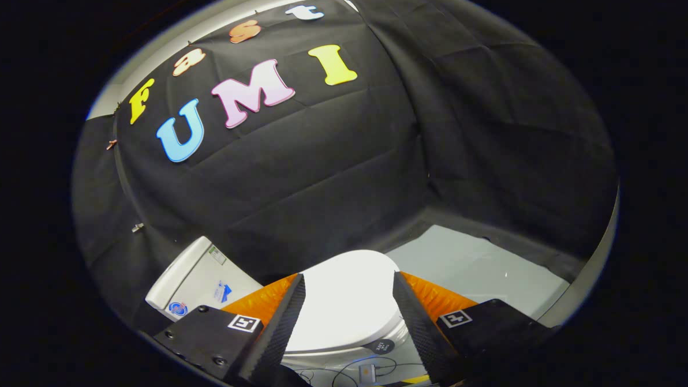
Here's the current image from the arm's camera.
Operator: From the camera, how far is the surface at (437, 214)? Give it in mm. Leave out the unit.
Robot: 959
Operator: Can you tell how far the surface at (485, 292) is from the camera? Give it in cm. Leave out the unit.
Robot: 41
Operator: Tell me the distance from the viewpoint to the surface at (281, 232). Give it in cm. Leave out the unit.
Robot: 88
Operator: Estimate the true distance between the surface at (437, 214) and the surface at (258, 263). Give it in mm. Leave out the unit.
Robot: 1043
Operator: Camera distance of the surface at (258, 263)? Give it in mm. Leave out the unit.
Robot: 896
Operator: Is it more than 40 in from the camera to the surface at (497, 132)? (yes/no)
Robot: no
